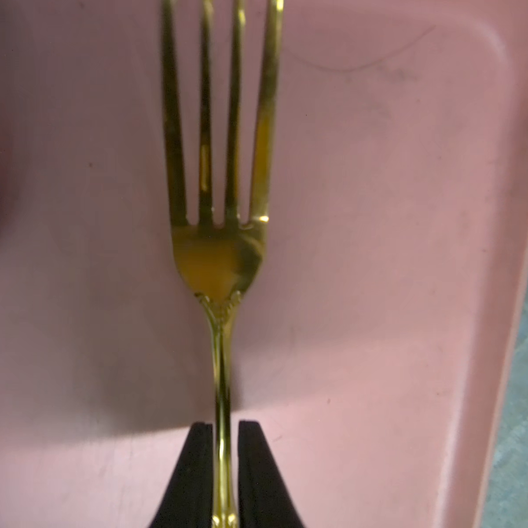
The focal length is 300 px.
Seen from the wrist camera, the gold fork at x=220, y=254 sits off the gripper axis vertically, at 0.05 m up.
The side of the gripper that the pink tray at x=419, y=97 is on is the right.
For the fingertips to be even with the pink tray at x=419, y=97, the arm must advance 0.05 m.
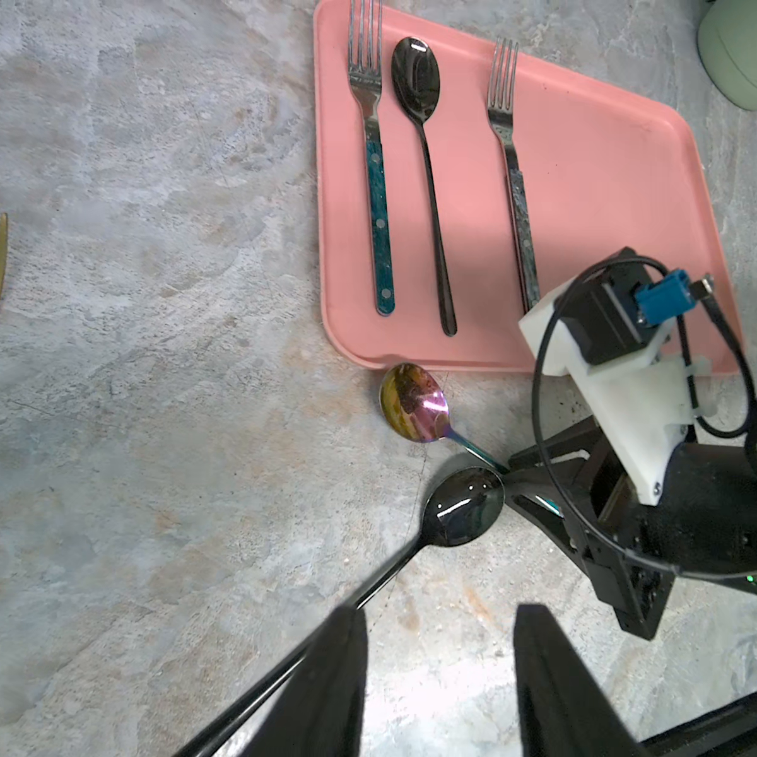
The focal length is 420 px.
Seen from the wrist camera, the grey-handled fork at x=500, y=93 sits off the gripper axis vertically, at 0.13 m up.
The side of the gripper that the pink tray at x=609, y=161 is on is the right.
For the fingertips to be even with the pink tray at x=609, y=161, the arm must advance 0.38 m.
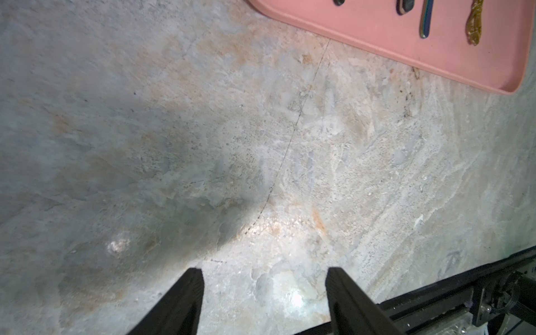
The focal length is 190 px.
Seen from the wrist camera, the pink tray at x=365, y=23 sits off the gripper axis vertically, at 0.12 m up.
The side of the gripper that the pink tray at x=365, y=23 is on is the right.
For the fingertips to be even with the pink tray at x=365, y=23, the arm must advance 0.12 m.
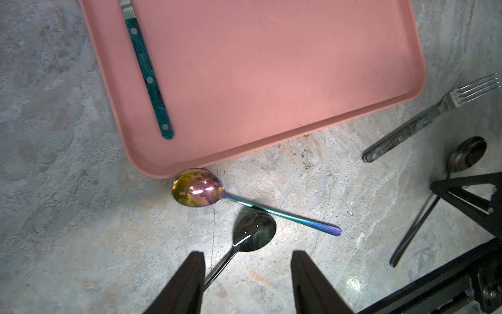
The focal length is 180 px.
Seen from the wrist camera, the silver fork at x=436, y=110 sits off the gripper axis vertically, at 0.03 m up.
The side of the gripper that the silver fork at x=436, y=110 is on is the right.
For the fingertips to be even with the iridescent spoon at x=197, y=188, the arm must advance 0.08 m.
